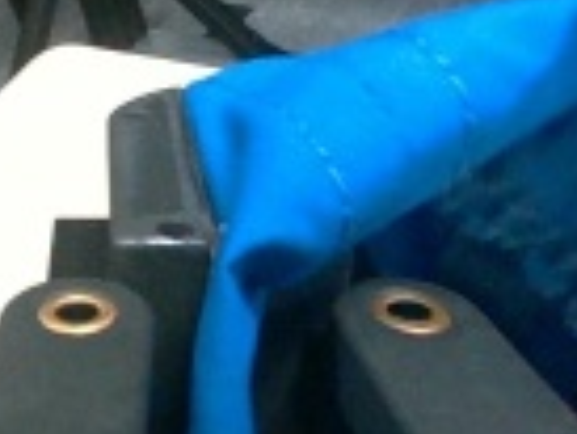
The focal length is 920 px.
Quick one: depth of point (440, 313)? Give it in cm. 8.0 cm.
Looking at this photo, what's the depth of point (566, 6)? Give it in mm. 94 mm.
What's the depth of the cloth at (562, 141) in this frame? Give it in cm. 10.2 cm.
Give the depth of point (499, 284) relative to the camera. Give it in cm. 11.8 cm.
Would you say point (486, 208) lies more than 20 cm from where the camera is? Nope.
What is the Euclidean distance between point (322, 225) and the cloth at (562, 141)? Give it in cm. 3.3 cm.
